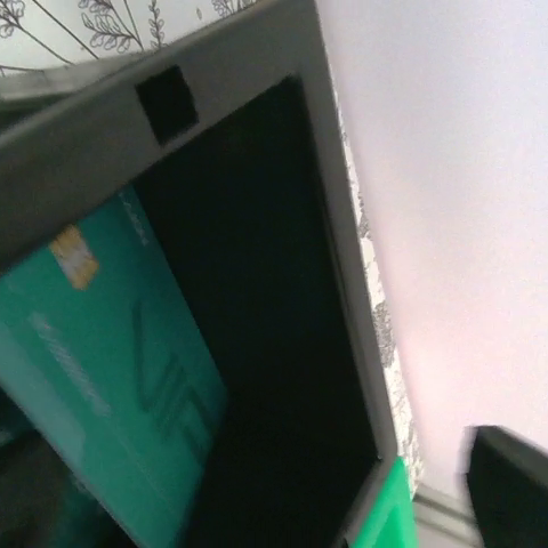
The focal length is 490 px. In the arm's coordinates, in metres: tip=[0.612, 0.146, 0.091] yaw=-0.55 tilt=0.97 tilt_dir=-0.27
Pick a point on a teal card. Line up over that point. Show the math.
Teal card: pixel (111, 416)
Where the gripper would land: (135, 400)
Error right in the picture ≈ -0.008 m
Error up in the picture ≈ -0.001 m
Picture right, in the arm's axes = (cos(yaw), sin(yaw)) = (cos(-0.55), sin(-0.55)) = (0.853, -0.523)
Picture up, in the arm's axes = (-sin(yaw), cos(yaw)) = (0.523, 0.853)
Move = error right · picture right + error up · picture up = -0.008 · (0.853, -0.523) + (-0.001) · (0.523, 0.853) = (-0.007, 0.003) m
Target = tip + move = (0.612, 0.146) + (-0.007, 0.003) = (0.605, 0.149) m
Length of the move = √((-0.007)² + 0.003²) = 0.008 m
Lined up before the move (within 0.02 m)? 0.008 < 0.02, so yes
